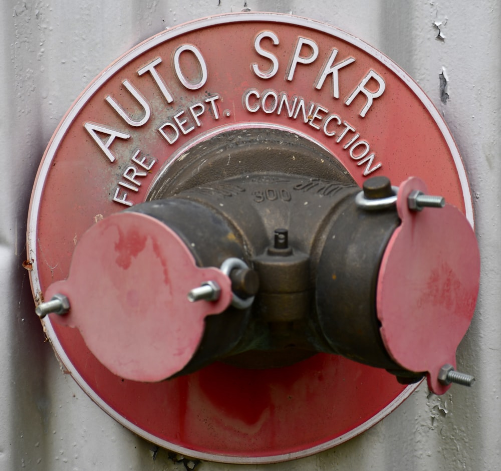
[request] Measure the width of the red circular sign at x=190, y=114 from the image.
[reply] 28.0 centimetres
[request] The red circular sign at x=190, y=114 is how far from the camera?
[reply] 62.1 centimetres
